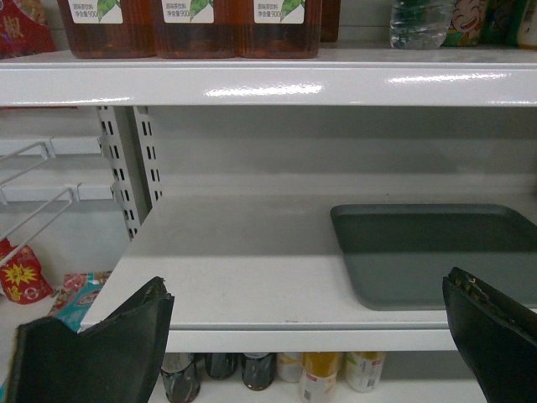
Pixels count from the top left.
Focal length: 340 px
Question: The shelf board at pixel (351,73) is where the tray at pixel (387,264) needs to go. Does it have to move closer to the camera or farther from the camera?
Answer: Closer

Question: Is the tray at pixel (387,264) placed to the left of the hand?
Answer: No

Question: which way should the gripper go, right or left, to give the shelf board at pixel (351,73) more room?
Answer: Left

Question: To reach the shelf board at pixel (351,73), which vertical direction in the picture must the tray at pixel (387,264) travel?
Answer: Up

